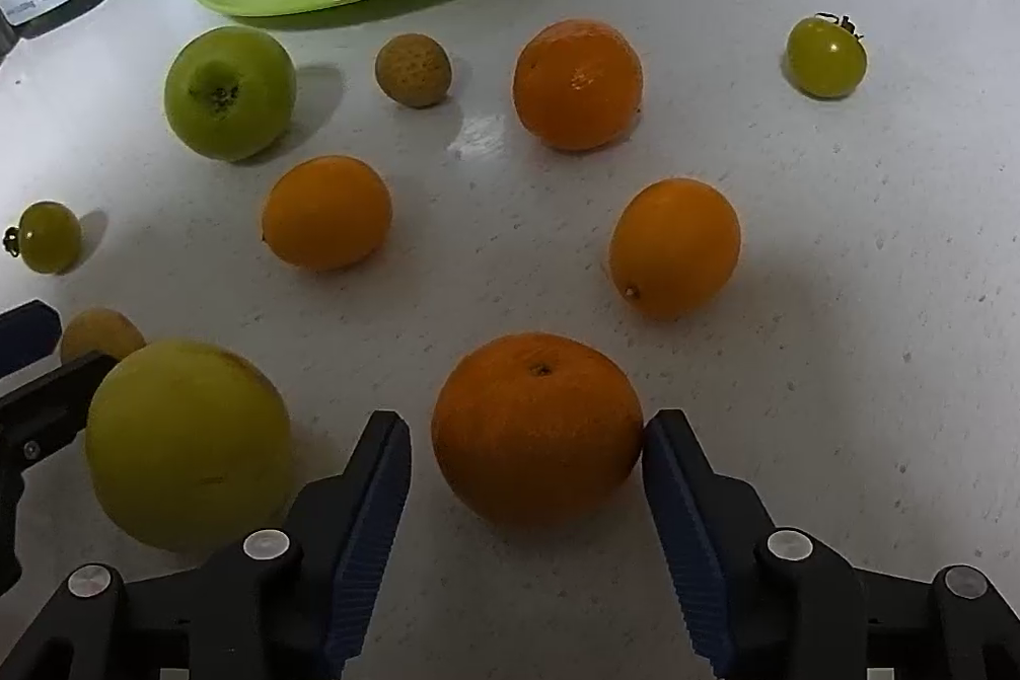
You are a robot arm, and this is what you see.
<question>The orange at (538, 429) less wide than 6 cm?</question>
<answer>yes</answer>
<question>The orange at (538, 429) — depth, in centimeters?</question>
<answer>10.8</answer>
